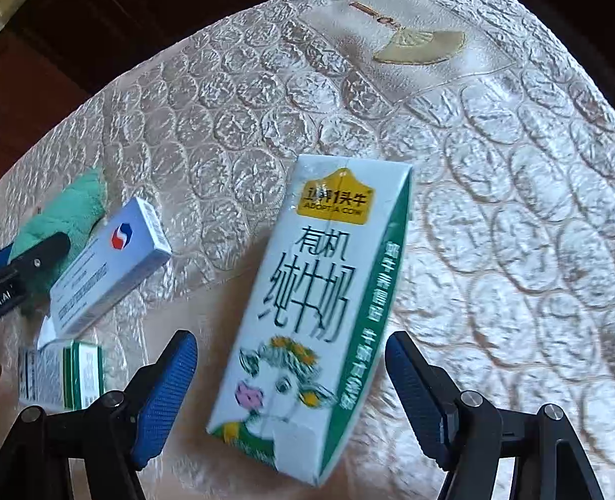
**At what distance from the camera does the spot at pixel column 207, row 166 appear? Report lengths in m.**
0.184 m

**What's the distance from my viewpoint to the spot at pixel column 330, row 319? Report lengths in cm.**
9.9 cm

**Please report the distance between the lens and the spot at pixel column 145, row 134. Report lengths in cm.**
21.5 cm

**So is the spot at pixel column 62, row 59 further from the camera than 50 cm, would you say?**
Yes

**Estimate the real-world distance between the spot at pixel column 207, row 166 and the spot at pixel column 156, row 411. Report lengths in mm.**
152 mm

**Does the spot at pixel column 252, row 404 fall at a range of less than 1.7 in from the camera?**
No

